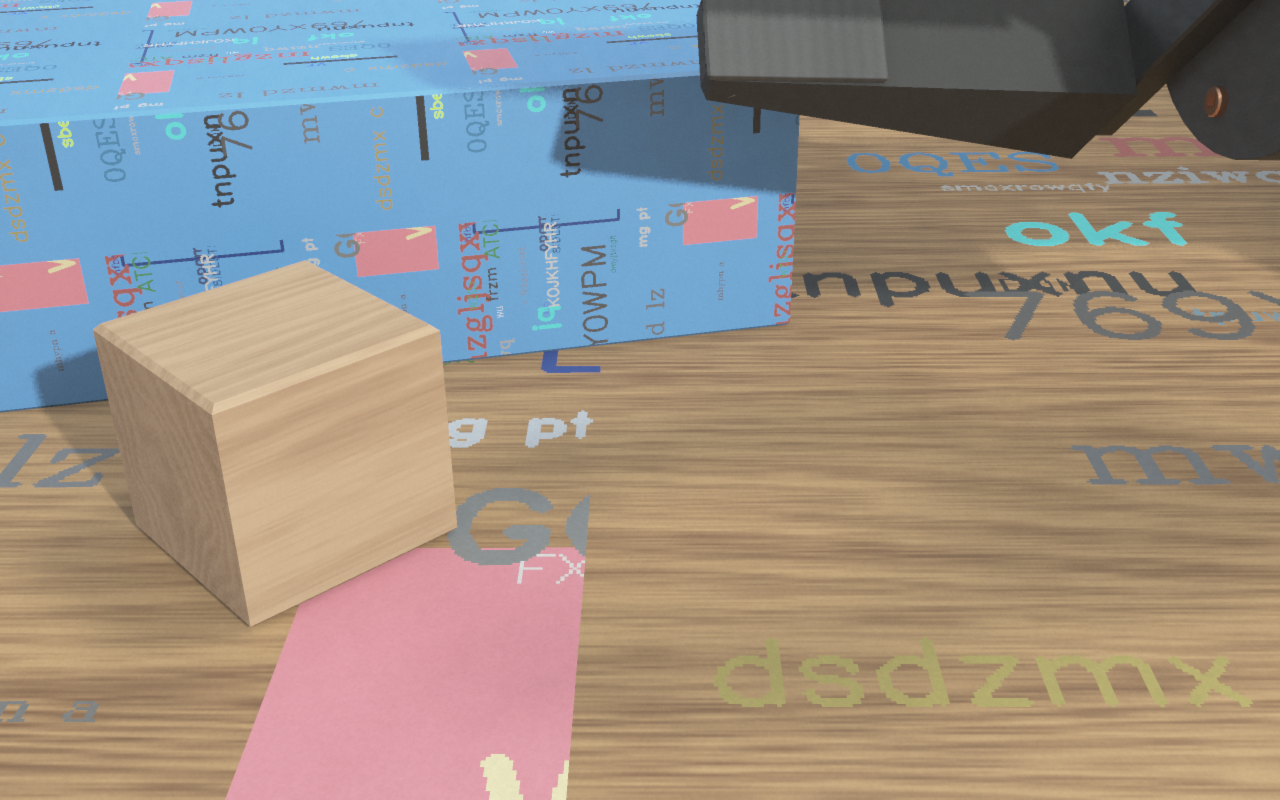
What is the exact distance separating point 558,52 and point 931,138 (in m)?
0.18

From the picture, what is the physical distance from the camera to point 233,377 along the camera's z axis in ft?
0.66

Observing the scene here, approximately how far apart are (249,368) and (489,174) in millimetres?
87

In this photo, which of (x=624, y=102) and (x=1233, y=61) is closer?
(x=1233, y=61)

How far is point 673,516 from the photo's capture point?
24.0cm

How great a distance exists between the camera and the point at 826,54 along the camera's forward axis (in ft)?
0.74

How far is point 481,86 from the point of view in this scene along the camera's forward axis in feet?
0.88

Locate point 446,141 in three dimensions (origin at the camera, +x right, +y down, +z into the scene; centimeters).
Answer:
(-3.9, -5.2, 27.0)

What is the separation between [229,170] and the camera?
0.26 m

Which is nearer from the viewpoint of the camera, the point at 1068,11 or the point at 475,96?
the point at 1068,11

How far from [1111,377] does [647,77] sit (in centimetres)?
11.5

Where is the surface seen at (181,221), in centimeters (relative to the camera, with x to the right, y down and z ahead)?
(-9.0, -3.5, 26.6)

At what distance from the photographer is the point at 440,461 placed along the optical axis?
0.23m

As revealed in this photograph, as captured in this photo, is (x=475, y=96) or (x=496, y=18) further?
(x=496, y=18)

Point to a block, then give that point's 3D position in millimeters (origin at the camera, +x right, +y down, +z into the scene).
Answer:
[281, 433], at (-54, 5, 203)

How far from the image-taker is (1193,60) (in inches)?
8.89

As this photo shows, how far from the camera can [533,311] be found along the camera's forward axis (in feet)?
0.96

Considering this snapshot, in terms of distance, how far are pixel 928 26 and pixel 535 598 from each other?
0.12m
